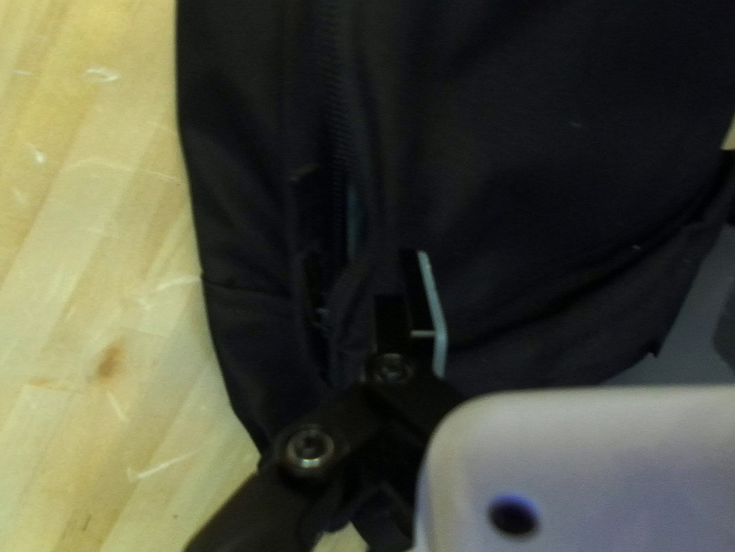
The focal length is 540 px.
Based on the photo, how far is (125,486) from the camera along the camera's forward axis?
0.32 metres

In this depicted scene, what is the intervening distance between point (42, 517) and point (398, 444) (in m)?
0.29

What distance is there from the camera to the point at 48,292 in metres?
0.25

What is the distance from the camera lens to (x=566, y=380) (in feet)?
1.04

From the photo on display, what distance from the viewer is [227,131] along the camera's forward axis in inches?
9.41

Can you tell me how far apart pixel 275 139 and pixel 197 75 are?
0.04 meters

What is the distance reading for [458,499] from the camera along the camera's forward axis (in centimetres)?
7.4

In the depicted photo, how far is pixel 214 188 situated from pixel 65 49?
8.0cm

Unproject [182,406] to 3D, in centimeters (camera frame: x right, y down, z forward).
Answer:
(-10.9, 7.7, 31.7)

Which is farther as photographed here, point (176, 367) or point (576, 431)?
point (176, 367)

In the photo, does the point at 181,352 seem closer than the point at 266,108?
No

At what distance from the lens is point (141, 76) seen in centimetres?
23.0

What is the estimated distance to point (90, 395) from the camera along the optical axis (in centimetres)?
28.4

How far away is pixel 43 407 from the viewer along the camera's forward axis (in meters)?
0.27

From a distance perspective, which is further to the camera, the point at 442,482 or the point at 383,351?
the point at 383,351

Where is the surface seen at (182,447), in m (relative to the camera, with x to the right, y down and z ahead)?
(-0.113, 0.105, 0.331)

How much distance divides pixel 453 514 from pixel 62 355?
0.25m
